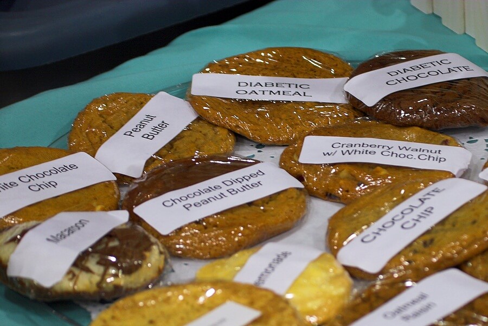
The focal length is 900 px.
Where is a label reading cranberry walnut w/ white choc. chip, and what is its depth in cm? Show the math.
Location: (384, 154)
Opposite edges: (301, 149), (470, 158)
Size in the image = √((470 - 301)² + (158 - 149)²) = 169 px
Actual size ≈ 6.8 cm
Distance = focal length · actual size / size in the image = 900 · 6.8 / 169 = 36.2 cm
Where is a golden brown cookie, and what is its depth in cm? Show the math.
Location: (359, 173)
Opposite edges: (291, 174), (458, 145)
Size in the image = √((458 - 291)² + (174 - 145)²) = 169 px
Actual size ≈ 6.8 cm
Distance = focal length · actual size / size in the image = 900 · 6.8 / 169 = 36.2 cm
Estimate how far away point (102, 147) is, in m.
0.384
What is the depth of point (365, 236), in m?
0.320
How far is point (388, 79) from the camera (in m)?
0.398
